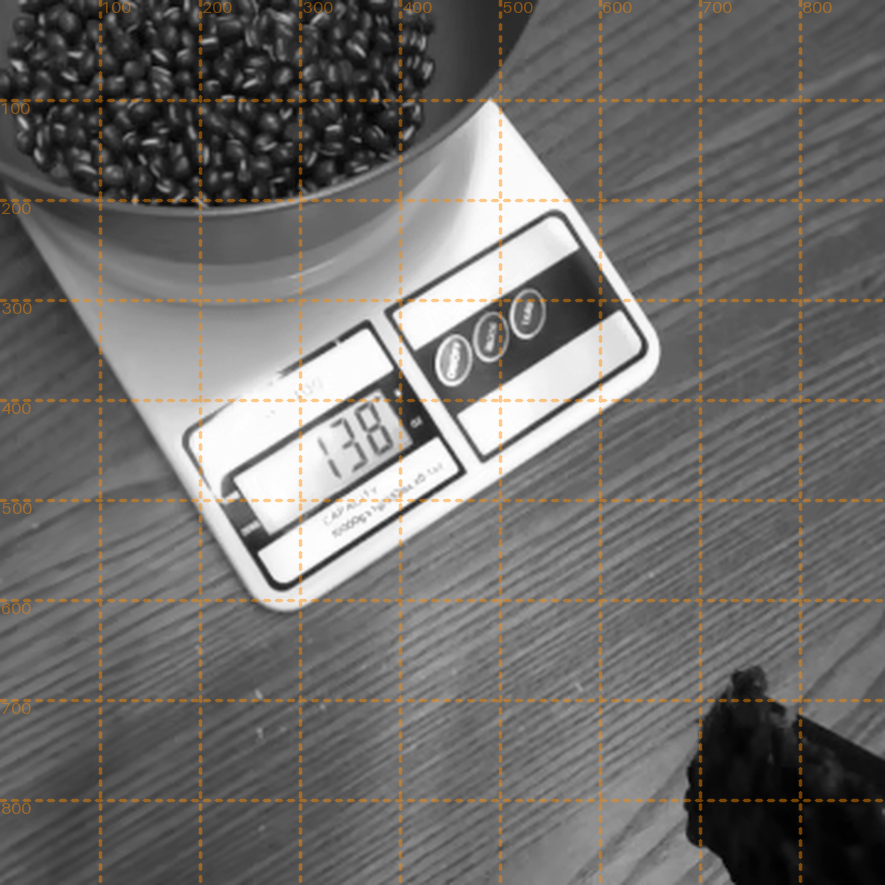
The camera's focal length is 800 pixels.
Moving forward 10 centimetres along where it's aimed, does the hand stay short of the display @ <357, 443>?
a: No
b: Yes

b: Yes

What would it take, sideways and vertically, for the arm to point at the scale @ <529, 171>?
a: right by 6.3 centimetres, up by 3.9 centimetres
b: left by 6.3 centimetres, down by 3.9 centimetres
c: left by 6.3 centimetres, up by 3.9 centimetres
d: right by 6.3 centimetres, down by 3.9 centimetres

a: right by 6.3 centimetres, up by 3.9 centimetres

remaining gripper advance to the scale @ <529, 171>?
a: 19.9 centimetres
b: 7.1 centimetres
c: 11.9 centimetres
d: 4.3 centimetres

a: 19.9 centimetres

